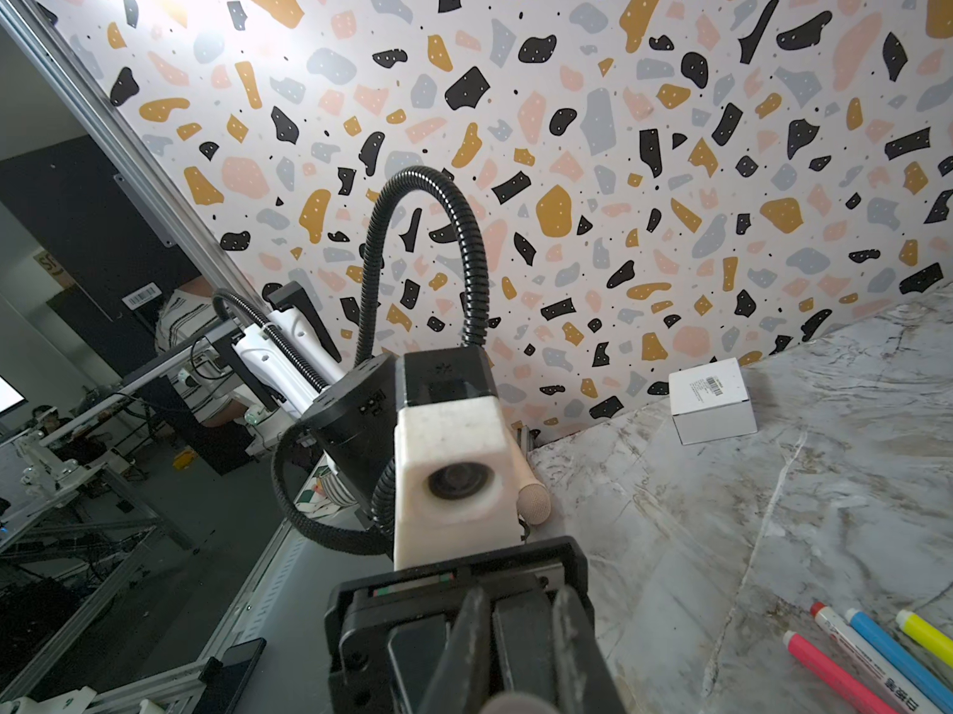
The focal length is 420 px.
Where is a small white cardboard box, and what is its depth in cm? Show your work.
Pixel: (708, 397)
Edges: (700, 366), (719, 438)
Size in the image = √((719 − 700)² + (438 − 366)²) = 74 px
Actual size ≈ 9.6 cm
Depth = focal length × actual size / size in the image = 420 × 9.6 / 74 = 54.5 cm
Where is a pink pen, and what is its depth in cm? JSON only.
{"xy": [792, 641], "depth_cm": 33.5}
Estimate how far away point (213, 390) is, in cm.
78.6
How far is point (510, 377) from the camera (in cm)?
72.8
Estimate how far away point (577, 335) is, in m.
0.69
